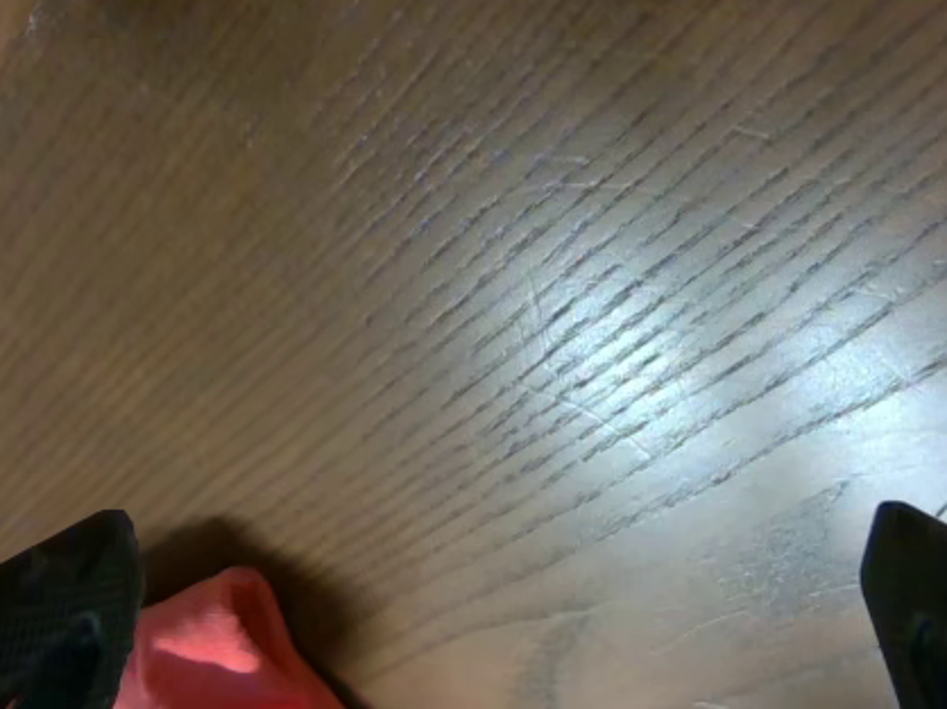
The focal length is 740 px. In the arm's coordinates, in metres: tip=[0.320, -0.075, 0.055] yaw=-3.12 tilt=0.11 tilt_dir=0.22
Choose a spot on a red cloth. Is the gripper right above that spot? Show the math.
Red cloth: at (214, 655)
Spot straight below the gripper: (532, 326)
Error right in the image ≈ -0.084 m
Error up in the image ≈ -0.105 m
Image right, in the arm's axes = (cos(yaw), sin(yaw)) = (cos(-3.12), sin(-3.12)) = (-1.000, -0.022)
Image up, in the arm's axes = (-sin(yaw), cos(yaw)) = (0.022, -1.000)
Move = error right × image right + error up × image up = -0.084 × (-1.000, -0.022) + (-0.105) × (0.022, -1.000) = (0.082, 0.107) m
New position = tip + move = (0.320, -0.075) + (0.082, 0.107) = (0.402, 0.032) m
Length of the move = √(0.082² + 0.107²) = 0.135 m
Lined up (within 0.02 m)? 0.135 ≥ 0.02, so no
